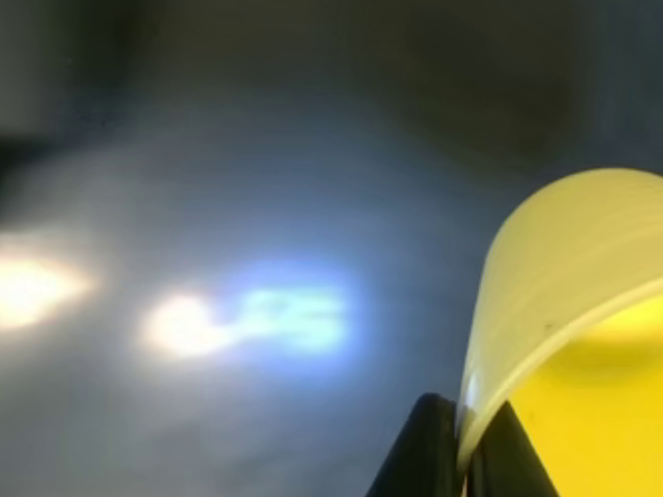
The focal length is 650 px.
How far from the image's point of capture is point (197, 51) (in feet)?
0.748

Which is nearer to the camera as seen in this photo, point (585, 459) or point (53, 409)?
point (585, 459)

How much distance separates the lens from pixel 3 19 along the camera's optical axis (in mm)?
221

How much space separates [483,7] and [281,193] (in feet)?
0.333

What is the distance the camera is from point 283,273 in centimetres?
25.1

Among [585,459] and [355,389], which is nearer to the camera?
[585,459]

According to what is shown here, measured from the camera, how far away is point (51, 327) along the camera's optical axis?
0.247 meters

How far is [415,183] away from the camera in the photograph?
0.248m

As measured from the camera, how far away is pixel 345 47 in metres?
0.231

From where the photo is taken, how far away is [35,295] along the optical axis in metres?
0.244

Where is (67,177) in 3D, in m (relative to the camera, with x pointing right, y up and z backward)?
(-0.090, 0.025, -0.240)

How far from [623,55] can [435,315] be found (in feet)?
0.419

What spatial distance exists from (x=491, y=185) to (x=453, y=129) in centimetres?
2.7

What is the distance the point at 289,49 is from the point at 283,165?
0.136 ft

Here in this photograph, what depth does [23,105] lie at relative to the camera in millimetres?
230

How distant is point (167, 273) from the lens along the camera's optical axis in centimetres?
24.6

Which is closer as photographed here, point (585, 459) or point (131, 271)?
point (585, 459)

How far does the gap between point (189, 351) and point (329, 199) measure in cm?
7.8

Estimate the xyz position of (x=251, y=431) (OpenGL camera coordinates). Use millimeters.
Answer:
(-30, -72, -265)

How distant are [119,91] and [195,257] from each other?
0.063 meters

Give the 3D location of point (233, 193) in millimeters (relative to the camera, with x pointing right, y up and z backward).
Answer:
(-34, 20, -244)
